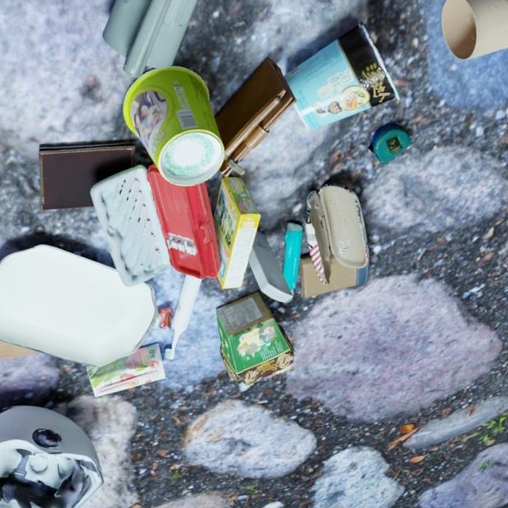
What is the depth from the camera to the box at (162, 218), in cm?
102.6
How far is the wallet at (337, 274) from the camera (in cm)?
125.1
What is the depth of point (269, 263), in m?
1.097
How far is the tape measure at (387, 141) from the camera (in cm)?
110.1
